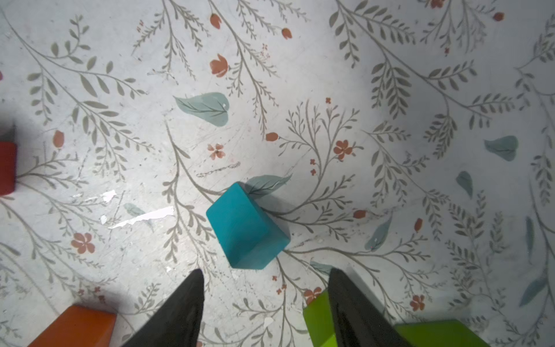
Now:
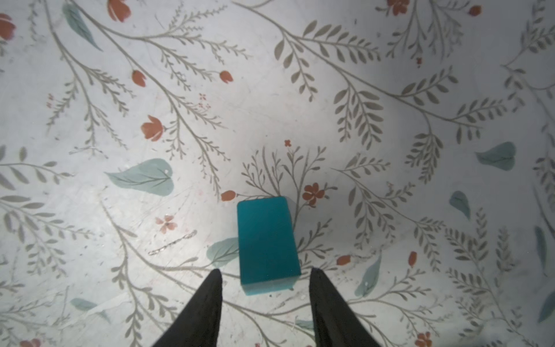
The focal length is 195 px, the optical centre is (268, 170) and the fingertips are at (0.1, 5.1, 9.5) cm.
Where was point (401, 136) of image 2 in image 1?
[423, 113]
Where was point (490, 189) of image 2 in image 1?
[492, 175]
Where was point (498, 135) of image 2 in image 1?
[504, 128]
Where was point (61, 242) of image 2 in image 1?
[126, 150]
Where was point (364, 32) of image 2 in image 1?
[404, 17]
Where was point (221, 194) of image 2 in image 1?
[266, 134]
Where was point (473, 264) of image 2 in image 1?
[469, 240]
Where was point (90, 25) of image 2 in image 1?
out of view
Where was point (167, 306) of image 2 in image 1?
[204, 226]
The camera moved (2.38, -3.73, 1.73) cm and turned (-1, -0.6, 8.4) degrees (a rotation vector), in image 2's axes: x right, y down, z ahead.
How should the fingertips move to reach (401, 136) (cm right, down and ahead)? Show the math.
Match in image 1: (423, 113)
Lens distortion: small
With the camera's turn undone = (423, 113) rotated by (1, 0.6, -8.4) degrees = (417, 86)
Shift in y = 86 - 136 = -50 px
Pixels from centre = 86 - 170 = -84 px
Depth = (focal length · move down - pixels from centre · move ahead) / shift = (195 · (-3.73) - (-84) · 1.73) / (-50) = (-727.35 - (-145.32)) / (-50) = -582.03 / (-50) = 11.6 cm
Right of the camera = (x - centre x) · depth / focal length = (401 - 268) · 11.6 / 195 = 7.9 cm
Down from the camera = (y - centre y) · depth / focal length = (136 - 170) · 11.6 / 195 = -2.0 cm
Offset = (right, down, depth) - fingertips = (7.9, -2.0, 11.6) - (0.1, 5.1, 9.5) = (7.8, -7.1, 2.1) cm
Between the fingers? no
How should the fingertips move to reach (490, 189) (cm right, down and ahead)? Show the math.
Match in image 1: (492, 175)
Lens distortion: small
With the camera's turn undone = (492, 175) rotated by (1, 0.6, -8.4) degrees = (495, 138)
Shift in y = 138 - 189 = -51 px
Pixels from centre = 138 - 170 = -32 px
Depth = (focal length · move down - pixels from centre · move ahead) / shift = (195 · (-3.73) - (-32) · 1.73) / (-51) = (-727.35 - (-55.36)) / (-51) = -671.99 / (-51) = 13.2 cm
Right of the camera = (x - centre x) · depth / focal length = (490 - 268) · 13.2 / 195 = 15.0 cm
Down from the camera = (y - centre y) · depth / focal length = (189 - 170) · 13.2 / 195 = 1.3 cm
Offset = (right, down, depth) - fingertips = (15.0, 1.3, 13.2) - (0.1, 5.1, 9.5) = (14.9, -3.8, 3.7) cm
Between the fingers? no
